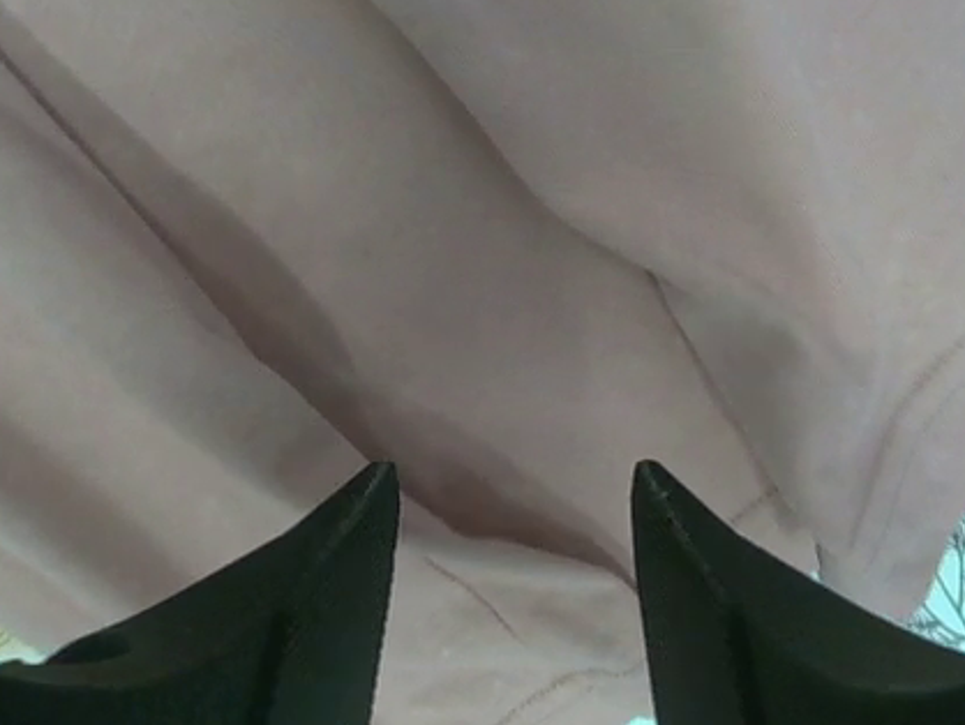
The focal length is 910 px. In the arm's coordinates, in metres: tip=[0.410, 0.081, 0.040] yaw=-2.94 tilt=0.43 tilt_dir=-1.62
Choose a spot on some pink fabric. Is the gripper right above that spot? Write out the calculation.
Pink fabric: pixel (250, 144)
Spot straight below the gripper: (496, 393)
Gap right in the image ≈ -0.040 m
Gap up in the image ≈ 0.049 m
Image right, in the arm's axes = (cos(yaw), sin(yaw)) = (cos(-2.94), sin(-2.94)) = (-0.980, -0.200)
Image up, in the arm's axes = (-sin(yaw), cos(yaw)) = (0.200, -0.980)
Move = gap right × image right + gap up × image up = -0.040 × (-0.980, -0.200) + 0.049 × (0.200, -0.980) = (0.049, -0.040) m
Goal = tip + move = (0.410, 0.081) + (0.049, -0.040) = (0.459, 0.041) m
Distance to move = √(0.049² + (-0.040)²) = 0.063 m
Lined up (within 0.02 m)? 0.063 ≥ 0.02, so no
